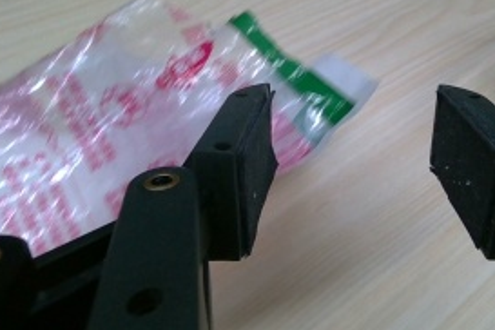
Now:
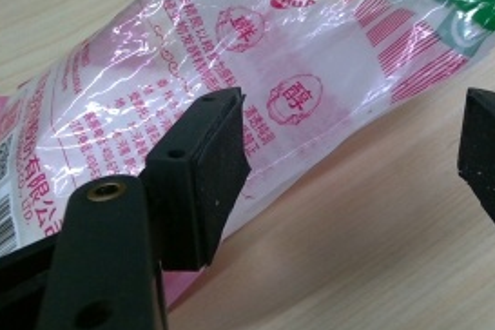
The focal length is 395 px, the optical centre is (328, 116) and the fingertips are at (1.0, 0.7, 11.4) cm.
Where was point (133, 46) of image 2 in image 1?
[9, 119]
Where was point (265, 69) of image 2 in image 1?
[146, 145]
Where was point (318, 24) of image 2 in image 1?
[196, 106]
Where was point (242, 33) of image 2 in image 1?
[126, 109]
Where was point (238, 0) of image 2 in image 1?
[125, 78]
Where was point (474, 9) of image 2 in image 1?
[322, 105]
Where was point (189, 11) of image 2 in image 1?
[74, 87]
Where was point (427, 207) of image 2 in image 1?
[294, 266]
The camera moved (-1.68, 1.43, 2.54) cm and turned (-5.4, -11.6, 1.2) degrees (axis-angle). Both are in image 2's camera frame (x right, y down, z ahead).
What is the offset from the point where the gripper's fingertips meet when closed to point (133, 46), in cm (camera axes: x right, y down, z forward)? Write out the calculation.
Match in image 1: (9, 119)
Lens distortion: small
With the camera's turn undone = (9, 119) rotated by (5.4, 11.6, -1.2) degrees = (123, 89)
Disparity in y = 89 − 46 = 43 px
Pixels from centre = 89 − 116 = -27 px
Depth = (focal length × move down − pixels from centre × move ahead) ÷ disparity = (395 × 1.43 − (-27) × 2.54) ÷ 43 = (564.85 − (-68.58)) ÷ 43 = 633.43 ÷ 43 = 14.7 cm
Right of the camera = (x − centre x) × depth ÷ focal length = (133 − 328) × 14.7 ÷ 395 = -7.3 cm
Down from the camera = (y − centre y) × depth ÷ focal length = (46 − 116) × 14.7 ÷ 395 = -2.6 cm
Offset = (right, down, depth) − fingertips = (-7.3, -2.6, 14.7) − (1.0, 0.7, 11.4) = (-8.3, -3.3, 3.3) cm
Is that point where the fingertips would close? no
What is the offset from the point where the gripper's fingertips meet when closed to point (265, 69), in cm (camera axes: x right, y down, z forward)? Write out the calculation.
Match in image 1: (146, 145)
Lens distortion: small
With the camera's turn undone = (146, 145) rotated by (5.4, 11.6, -1.2) degrees = (236, 110)
Disparity in y = 110 − 69 = 41 px
Pixels from centre = 110 − 116 = -6 px
Depth = (focal length × move down − pixels from centre × move ahead) ÷ disparity = (395 × 1.43 − (-6) × 2.54) ÷ 41 = (564.85 − (-15.24)) ÷ 41 = 580.09 ÷ 41 = 14.1 cm
Right of the camera = (x − centre x) × depth ÷ focal length = (265 − 328) × 14.1 ÷ 395 = -2.2 cm
Down from the camera = (y − centre y) × depth ÷ focal length = (69 − 116) × 14.1 ÷ 395 = -1.7 cm
Offset = (right, down, depth) − fingertips = (-2.2, -1.7, 14.1) − (1.0, 0.7, 11.4) = (-3.2, -2.4, 2.7) cm
Is that point where the fingertips would close? no
